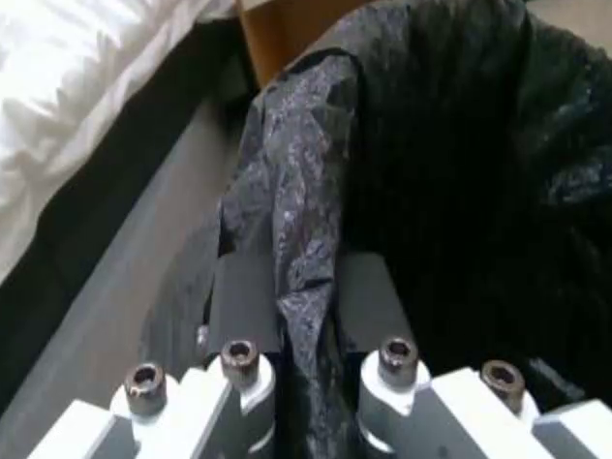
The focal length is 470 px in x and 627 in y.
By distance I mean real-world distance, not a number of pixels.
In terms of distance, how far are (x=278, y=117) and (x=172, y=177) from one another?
75.6 centimetres

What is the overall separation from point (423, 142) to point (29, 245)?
1.613ft

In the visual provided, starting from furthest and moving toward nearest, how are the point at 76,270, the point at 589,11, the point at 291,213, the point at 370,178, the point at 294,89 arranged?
the point at 589,11 → the point at 76,270 → the point at 370,178 → the point at 294,89 → the point at 291,213

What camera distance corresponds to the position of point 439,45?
0.556 ft

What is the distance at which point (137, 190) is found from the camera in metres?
0.761

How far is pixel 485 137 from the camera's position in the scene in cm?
19.7

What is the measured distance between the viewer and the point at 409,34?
0.160 metres

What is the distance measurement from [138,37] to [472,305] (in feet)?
2.143

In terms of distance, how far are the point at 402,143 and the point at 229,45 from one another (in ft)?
4.112

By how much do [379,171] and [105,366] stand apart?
1.754ft

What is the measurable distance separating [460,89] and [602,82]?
5.9 centimetres

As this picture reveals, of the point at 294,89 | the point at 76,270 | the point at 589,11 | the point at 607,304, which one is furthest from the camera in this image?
the point at 589,11

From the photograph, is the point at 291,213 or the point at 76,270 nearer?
the point at 291,213

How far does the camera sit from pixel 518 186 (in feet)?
0.679

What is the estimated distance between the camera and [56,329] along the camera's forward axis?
0.553 metres

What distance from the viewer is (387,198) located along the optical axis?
0.185 metres

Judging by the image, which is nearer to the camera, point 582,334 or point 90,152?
point 582,334

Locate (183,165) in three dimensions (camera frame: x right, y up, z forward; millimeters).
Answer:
(-240, 94, 906)

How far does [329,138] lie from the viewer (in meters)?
0.126

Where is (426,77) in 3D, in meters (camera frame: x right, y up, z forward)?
(0.041, 0.039, 0.171)

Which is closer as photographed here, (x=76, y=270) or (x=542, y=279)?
(x=542, y=279)

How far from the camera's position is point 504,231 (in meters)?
0.215

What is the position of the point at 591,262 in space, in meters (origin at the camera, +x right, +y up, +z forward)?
(0.117, -0.011, 0.210)
